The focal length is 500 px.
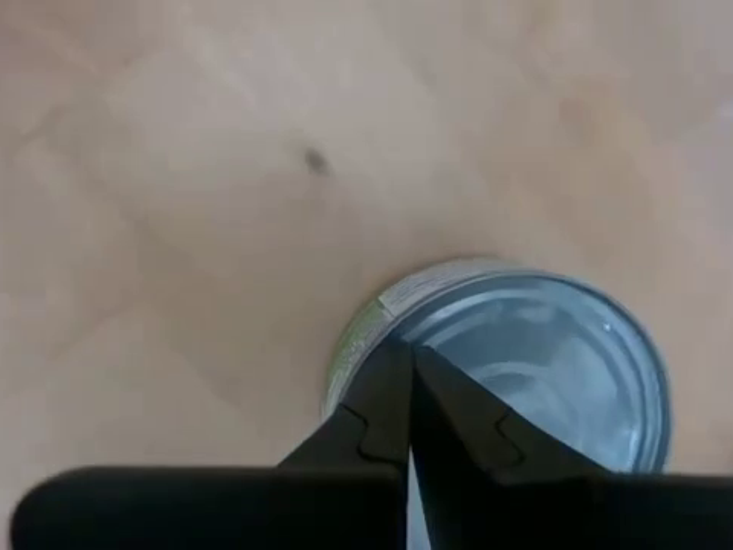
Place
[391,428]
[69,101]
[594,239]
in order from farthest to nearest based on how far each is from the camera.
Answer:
1. [594,239]
2. [69,101]
3. [391,428]

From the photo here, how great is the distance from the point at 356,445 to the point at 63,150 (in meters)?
0.100

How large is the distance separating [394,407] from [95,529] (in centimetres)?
4.5

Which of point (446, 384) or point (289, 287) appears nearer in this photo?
point (446, 384)

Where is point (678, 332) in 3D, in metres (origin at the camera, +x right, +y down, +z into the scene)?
(0.095, 0.017, 0.147)

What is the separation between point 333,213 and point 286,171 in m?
0.015

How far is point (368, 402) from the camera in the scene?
7.4cm

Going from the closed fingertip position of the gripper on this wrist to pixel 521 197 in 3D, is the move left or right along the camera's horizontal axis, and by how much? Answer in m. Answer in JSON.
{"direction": "right", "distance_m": 0.031}

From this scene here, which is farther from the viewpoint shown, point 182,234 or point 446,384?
point 182,234

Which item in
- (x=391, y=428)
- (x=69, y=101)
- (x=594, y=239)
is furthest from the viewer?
(x=594, y=239)

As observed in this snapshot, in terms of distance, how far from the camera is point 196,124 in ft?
0.383

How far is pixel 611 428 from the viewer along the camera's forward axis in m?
0.137

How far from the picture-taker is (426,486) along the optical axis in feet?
0.284

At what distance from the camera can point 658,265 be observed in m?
0.143

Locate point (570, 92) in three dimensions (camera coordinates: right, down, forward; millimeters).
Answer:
(54, -48, 130)

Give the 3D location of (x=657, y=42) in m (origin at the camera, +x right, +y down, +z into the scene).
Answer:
(0.078, -0.063, 0.131)

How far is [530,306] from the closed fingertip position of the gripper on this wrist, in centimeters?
3.8

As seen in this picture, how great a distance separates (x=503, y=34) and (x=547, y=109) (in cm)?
2.2

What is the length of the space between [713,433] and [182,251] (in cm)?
17.1

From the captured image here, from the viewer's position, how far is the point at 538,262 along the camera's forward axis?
13.6 cm

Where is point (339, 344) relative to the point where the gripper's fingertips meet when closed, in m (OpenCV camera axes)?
(-0.018, -0.001, 0.022)

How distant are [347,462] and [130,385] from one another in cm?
8.8

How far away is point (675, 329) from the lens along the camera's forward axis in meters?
0.147

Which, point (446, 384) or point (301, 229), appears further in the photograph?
point (301, 229)

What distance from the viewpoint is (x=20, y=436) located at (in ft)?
0.400

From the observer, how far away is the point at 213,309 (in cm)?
12.4

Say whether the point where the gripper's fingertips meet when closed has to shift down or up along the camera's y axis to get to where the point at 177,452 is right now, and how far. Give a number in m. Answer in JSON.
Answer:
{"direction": "down", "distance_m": 0.028}
